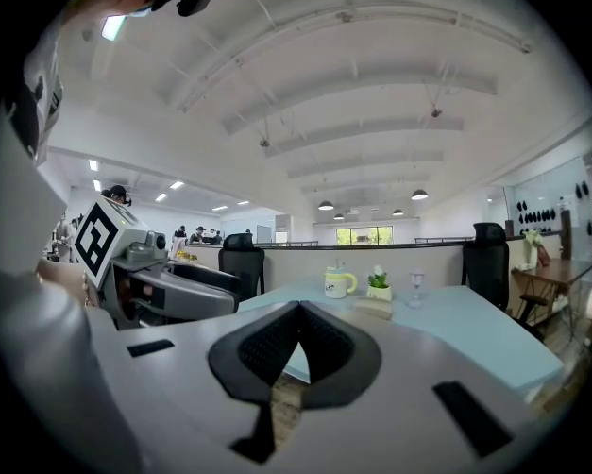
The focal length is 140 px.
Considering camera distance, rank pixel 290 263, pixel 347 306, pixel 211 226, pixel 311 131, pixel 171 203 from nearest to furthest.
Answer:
pixel 347 306 < pixel 290 263 < pixel 311 131 < pixel 171 203 < pixel 211 226

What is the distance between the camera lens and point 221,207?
535.0cm

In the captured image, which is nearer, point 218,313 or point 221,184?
point 218,313

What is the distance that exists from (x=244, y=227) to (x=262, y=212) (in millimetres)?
933

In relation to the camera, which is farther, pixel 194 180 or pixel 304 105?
pixel 194 180

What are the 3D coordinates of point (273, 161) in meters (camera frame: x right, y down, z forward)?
(-0.733, -2.403, 4.201)

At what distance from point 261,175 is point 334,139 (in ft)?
7.588

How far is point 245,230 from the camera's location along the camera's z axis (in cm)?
556.6

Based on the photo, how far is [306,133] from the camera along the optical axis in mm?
3104

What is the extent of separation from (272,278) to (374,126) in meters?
3.811

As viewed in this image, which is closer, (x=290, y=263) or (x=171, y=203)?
(x=290, y=263)

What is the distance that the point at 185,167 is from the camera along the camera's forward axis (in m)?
2.243

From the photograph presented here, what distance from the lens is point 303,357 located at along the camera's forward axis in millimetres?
324

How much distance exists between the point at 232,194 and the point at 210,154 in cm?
112.4

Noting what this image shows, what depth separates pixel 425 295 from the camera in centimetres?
58.1

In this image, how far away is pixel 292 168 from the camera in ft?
15.224

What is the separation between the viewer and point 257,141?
10.201 feet

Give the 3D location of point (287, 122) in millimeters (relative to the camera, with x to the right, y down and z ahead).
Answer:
(-203, -2598, 2686)

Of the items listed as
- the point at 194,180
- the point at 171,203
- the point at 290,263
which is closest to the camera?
the point at 290,263

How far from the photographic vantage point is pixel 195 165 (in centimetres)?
240.7

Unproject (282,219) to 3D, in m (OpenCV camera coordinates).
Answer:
(-0.539, -0.713, 5.749)

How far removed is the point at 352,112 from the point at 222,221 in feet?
19.263

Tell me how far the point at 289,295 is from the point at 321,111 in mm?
3434
